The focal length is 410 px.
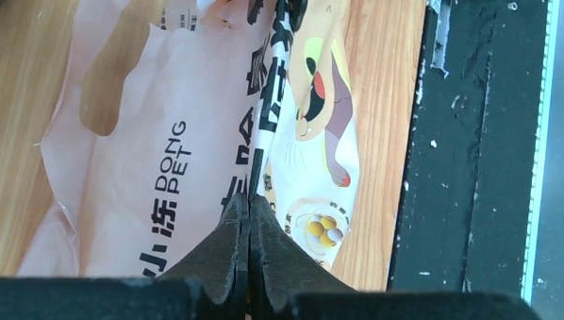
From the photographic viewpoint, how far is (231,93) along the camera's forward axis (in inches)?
6.17

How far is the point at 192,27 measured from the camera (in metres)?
0.171

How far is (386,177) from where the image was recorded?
0.337 m

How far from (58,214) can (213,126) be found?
0.176 meters

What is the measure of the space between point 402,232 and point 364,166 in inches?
2.41

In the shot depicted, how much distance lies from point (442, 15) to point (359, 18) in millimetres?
78

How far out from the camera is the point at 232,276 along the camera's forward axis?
7.8 centimetres

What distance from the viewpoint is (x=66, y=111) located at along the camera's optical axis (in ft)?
0.906

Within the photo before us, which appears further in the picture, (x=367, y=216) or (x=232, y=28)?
(x=367, y=216)

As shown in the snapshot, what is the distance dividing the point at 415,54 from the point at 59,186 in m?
0.299

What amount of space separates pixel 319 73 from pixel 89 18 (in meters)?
0.182

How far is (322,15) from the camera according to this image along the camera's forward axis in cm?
19.9

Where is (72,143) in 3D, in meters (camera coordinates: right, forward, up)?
(-0.147, 0.274, 0.011)

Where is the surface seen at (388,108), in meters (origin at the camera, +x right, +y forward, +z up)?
(0.087, 0.343, 0.043)

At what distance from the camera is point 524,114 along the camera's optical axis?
37.1 cm

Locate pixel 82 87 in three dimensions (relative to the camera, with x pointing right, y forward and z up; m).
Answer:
(-0.143, 0.281, 0.052)

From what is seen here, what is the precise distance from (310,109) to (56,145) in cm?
18.2

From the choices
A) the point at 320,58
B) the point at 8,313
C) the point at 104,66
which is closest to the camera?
the point at 8,313

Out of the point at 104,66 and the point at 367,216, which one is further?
the point at 367,216

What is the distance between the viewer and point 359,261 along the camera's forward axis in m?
0.325

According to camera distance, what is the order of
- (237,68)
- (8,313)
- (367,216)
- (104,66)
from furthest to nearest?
(367,216)
(104,66)
(237,68)
(8,313)

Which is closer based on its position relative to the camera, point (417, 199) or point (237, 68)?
point (237, 68)

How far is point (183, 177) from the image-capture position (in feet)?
0.529
